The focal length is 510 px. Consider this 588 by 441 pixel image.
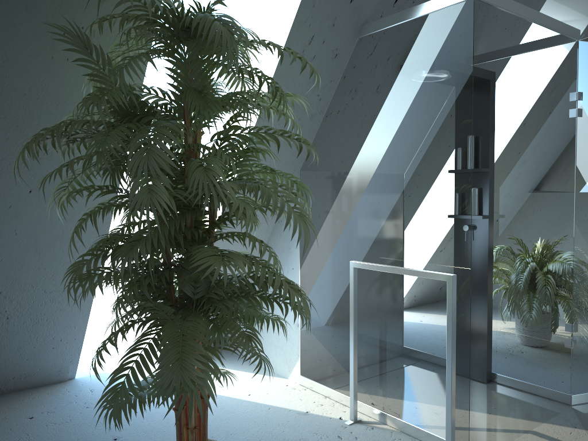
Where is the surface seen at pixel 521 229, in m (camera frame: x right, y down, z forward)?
(1.39, 0.05, 3.11)

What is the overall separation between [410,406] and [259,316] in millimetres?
1231

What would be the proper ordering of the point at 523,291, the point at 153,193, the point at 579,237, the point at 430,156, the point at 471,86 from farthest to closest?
the point at 523,291, the point at 579,237, the point at 430,156, the point at 471,86, the point at 153,193

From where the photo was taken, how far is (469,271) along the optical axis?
2.26m

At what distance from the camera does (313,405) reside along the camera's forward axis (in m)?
2.94

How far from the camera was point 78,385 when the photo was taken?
10.7 feet

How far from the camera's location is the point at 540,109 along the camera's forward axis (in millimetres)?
2991

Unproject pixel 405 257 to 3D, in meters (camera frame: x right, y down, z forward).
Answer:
(0.56, 0.19, 2.54)

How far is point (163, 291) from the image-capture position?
183 cm

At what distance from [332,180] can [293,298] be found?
152cm

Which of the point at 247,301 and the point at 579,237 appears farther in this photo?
the point at 579,237

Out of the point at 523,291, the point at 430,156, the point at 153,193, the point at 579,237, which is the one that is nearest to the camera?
the point at 153,193

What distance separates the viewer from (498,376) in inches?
128

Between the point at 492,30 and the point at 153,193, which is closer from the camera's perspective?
the point at 153,193

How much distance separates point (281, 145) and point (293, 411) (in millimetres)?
1515

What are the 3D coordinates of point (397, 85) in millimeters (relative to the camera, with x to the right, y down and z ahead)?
(519, -674, 2550)

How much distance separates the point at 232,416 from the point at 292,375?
2.06ft

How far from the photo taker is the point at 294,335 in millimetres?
3287

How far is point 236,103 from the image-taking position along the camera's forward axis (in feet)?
5.60

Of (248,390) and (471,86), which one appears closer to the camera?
(471,86)

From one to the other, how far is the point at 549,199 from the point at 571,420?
3.98ft

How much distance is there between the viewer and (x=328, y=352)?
119 inches

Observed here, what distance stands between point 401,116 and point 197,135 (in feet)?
3.66
